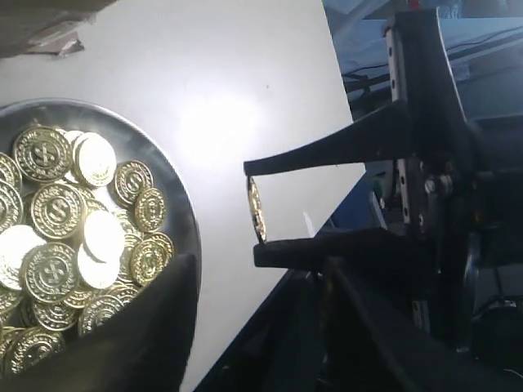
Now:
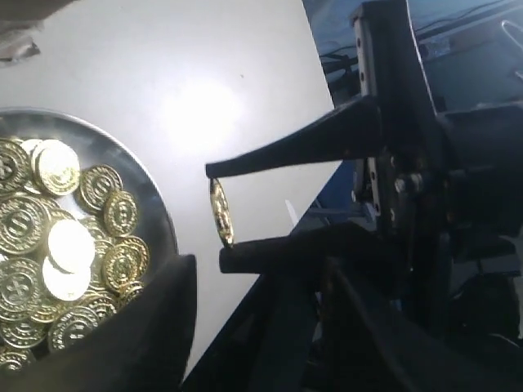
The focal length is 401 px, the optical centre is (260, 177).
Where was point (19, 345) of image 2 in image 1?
[51, 327]
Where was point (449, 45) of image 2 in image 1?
[468, 70]
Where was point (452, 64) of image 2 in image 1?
[471, 88]
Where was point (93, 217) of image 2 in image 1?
[124, 211]
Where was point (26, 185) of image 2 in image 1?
[66, 174]
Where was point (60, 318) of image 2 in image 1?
[90, 305]
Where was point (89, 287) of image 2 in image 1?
[117, 278]
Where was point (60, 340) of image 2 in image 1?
[89, 327]
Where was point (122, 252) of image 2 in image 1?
[149, 247]
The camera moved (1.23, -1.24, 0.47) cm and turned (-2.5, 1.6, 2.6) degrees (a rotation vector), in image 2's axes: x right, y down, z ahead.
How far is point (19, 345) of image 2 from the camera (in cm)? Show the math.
Same point in image 1: (51, 327)
Lens distortion: small
Without the rotation = (51, 327) rotated by (2.5, -1.6, -2.6) degrees = (47, 319)
Shift in x = 47 − 19 = 28 px
Pixels from centre = 47 − 260 = -213 px
Depth = (focal length × move right − pixels from centre × move ahead) / shift = (401 × 1.23 − (-213) × 0.47) / 28 = (493.23 − (-100.11)) / 28 = 593.34 / 28 = 21.2 cm
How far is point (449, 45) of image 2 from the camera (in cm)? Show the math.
Same point in image 1: (468, 70)
Lens distortion: small
Without the rotation = (468, 70) rotated by (2.5, -1.6, -2.6) degrees = (451, 44)
Shift in x = 451 − 449 = 2 px, too small to triangulate
Depth by eye ≈ 213.2 cm
